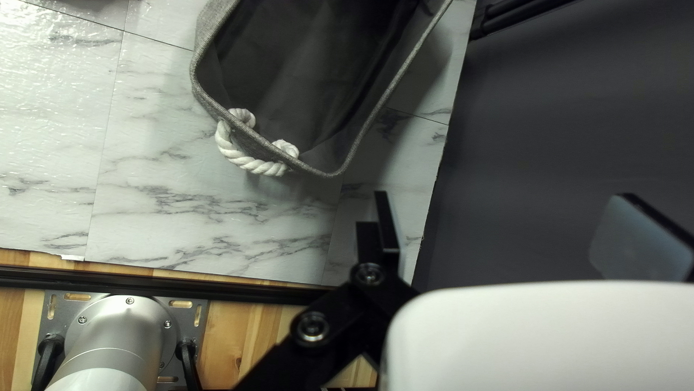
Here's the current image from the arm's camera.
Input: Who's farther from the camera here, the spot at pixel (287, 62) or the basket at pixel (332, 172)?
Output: The spot at pixel (287, 62).
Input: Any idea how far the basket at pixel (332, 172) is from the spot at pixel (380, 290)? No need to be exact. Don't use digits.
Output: Thirty-four centimetres.
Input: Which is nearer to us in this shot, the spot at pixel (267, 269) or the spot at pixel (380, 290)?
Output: The spot at pixel (380, 290).
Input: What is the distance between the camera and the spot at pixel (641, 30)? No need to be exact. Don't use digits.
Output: Thirty-seven centimetres.
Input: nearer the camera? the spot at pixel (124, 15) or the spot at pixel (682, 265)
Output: The spot at pixel (682, 265).
